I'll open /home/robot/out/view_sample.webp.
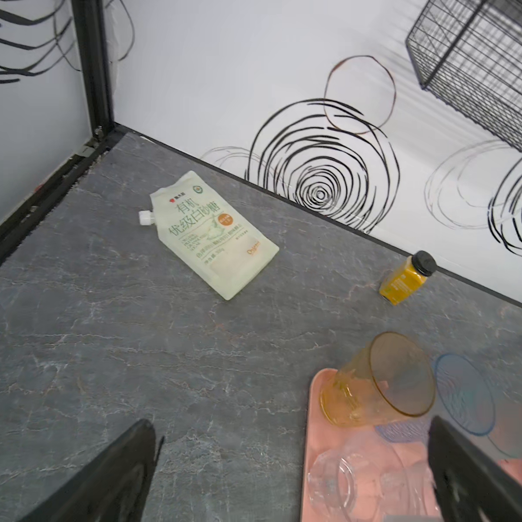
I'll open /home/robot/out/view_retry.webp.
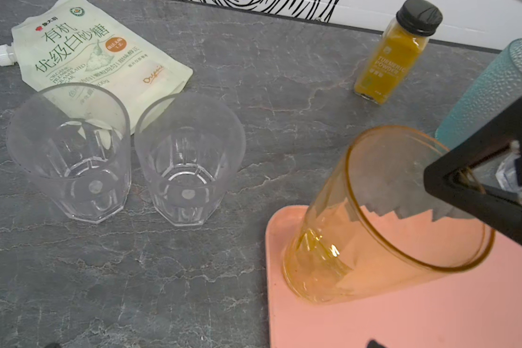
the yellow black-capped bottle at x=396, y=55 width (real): 2 inches.
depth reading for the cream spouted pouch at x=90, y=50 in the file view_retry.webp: 15 inches.
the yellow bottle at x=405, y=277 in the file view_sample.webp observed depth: 20 inches.
